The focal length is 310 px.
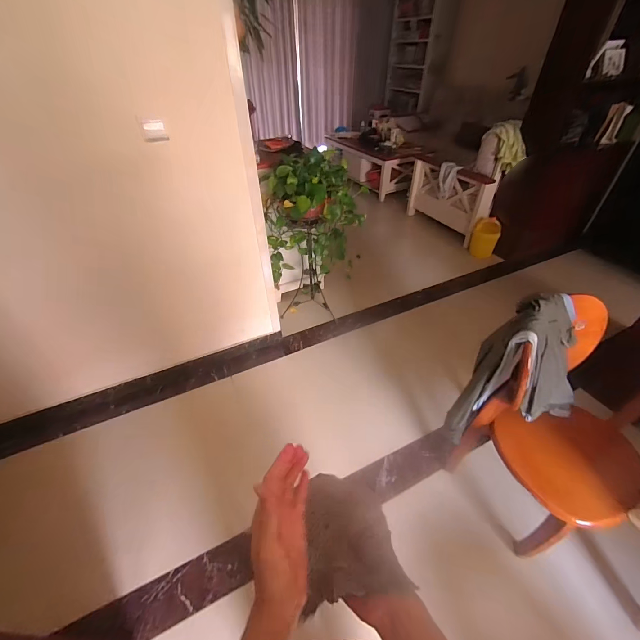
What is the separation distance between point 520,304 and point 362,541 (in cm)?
83.2

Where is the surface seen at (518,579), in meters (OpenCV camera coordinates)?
(0.717, 0.940, 1.127)

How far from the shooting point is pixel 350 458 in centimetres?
187.4

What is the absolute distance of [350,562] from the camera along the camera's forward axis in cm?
35.2

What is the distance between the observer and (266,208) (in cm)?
173.8

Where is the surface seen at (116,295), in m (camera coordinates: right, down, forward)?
(-0.922, -0.111, 1.413)

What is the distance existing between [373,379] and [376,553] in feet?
5.223

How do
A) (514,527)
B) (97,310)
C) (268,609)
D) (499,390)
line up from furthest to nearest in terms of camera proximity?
(97,310)
(514,527)
(499,390)
(268,609)

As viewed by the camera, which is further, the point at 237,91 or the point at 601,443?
the point at 237,91

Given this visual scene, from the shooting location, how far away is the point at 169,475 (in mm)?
1492

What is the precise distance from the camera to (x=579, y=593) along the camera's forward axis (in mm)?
1039

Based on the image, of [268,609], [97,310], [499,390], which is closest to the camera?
[268,609]

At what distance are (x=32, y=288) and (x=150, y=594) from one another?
112.1 cm

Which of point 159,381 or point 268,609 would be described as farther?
point 159,381

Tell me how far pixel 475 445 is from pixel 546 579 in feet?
1.500

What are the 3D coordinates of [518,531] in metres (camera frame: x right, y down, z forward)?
(0.736, 0.783, 1.154)

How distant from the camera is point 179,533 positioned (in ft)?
4.727

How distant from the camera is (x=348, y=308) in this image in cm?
220.4

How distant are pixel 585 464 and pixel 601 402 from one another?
903 mm

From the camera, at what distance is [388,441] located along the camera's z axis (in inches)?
72.26

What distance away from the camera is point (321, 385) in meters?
1.944

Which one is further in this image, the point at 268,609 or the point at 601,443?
the point at 601,443

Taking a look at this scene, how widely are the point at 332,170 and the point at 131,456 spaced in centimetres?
171.2
